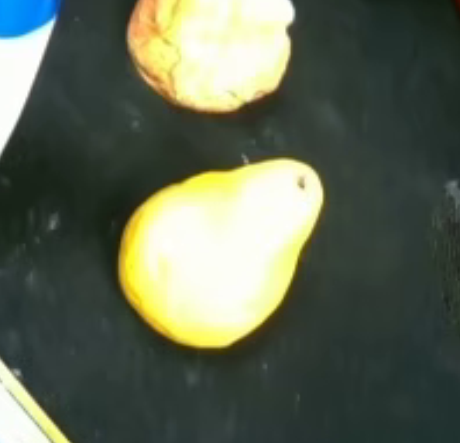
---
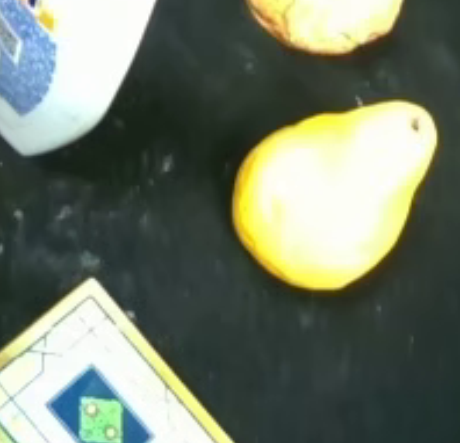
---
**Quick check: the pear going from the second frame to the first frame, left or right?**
left

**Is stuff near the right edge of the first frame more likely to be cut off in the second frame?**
yes

